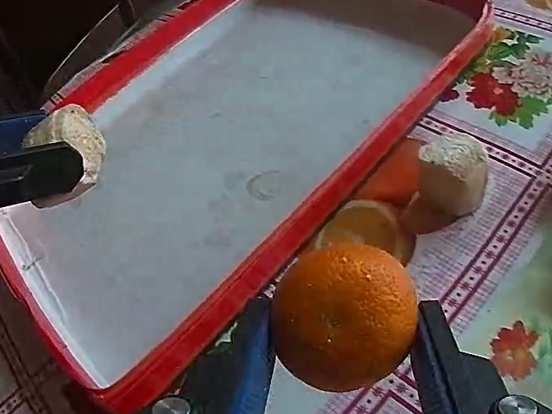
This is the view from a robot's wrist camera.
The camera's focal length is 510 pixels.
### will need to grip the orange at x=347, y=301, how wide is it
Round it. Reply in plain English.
3 cm or so.

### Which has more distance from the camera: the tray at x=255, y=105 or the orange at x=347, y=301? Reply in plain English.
the tray

